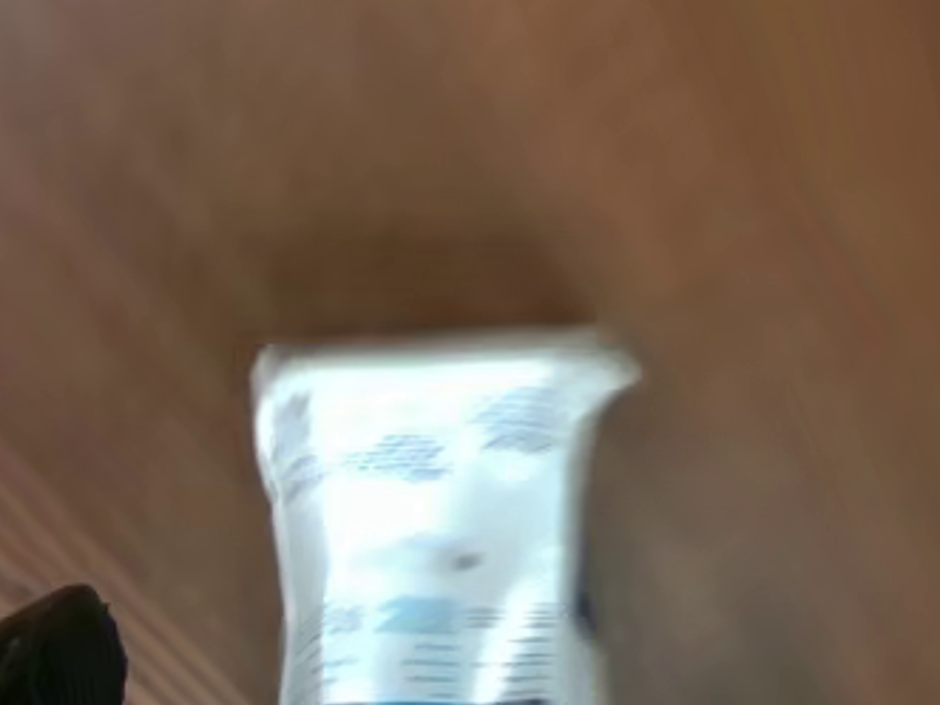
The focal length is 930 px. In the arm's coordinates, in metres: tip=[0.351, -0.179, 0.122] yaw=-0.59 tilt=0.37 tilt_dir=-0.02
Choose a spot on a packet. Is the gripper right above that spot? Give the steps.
Packet: at (421, 439)
Spot straight below the gripper: (415, 310)
Error right in the picture ≈ -0.003 m
Error up in the picture ≈ -0.022 m
Picture right, in the arm's axes = (cos(yaw), sin(yaw)) = (cos(-0.59), sin(-0.59)) = (0.831, -0.556)
Picture up, in the arm's axes = (-sin(yaw), cos(yaw)) = (0.556, 0.831)
Move = error right × picture right + error up × picture up = -0.003 × (0.831, -0.556) + (-0.022) × (0.556, 0.831) = (-0.015, -0.017) m
New position = tip + move = (0.351, -0.179) + (-0.015, -0.017) = (0.336, -0.196) m
Length of the move = √((-0.015)² + (-0.017)²) = 0.023 m
Lined up (within 0.02 m)? 0.023 ≥ 0.02, so no
